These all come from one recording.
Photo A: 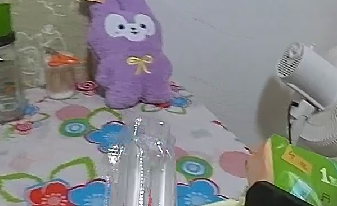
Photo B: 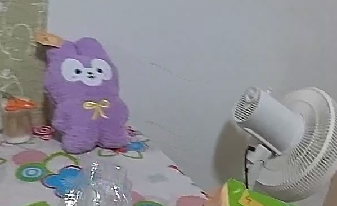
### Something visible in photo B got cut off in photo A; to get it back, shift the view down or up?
up

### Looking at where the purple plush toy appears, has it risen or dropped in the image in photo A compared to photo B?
risen

